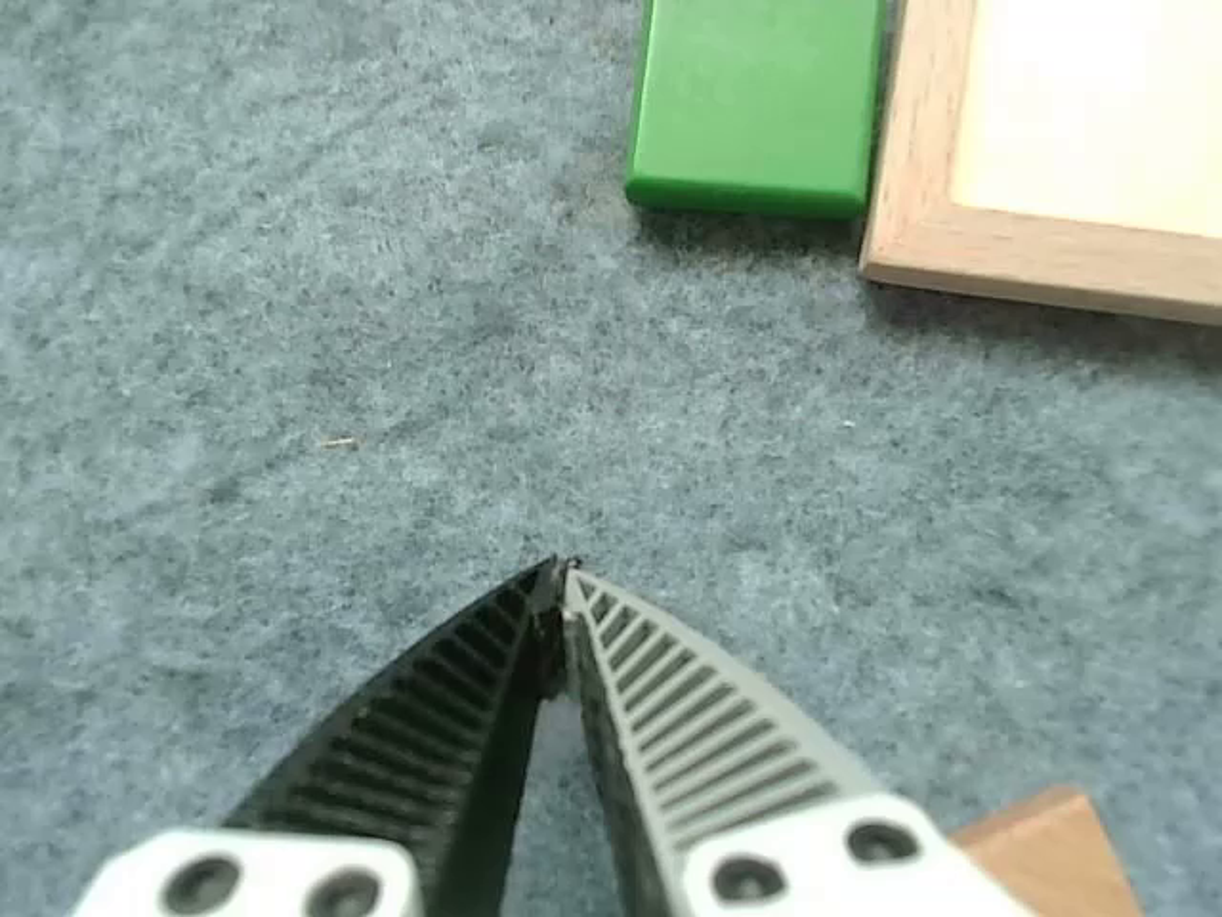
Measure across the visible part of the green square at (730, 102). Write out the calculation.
Actual size ~ 3.5 cm
Opposite edges: (635, 97), (877, 111)
Apparent size = sqrt((877 - 635)**2 + (111 - 97)**2) = 242 px
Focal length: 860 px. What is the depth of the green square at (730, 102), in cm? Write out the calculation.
Distance from the camera = focal length * actual size / apparent size = 860 * 3.5 / 242 = 12.4 cm
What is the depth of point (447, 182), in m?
0.139
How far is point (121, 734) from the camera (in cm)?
13.9
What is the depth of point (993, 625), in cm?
12.6
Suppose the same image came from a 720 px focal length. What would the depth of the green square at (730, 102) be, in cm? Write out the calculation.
Distance from the camera = focal length * actual size / apparent size = 720 * 3.5 / 242 = 10.4 cm
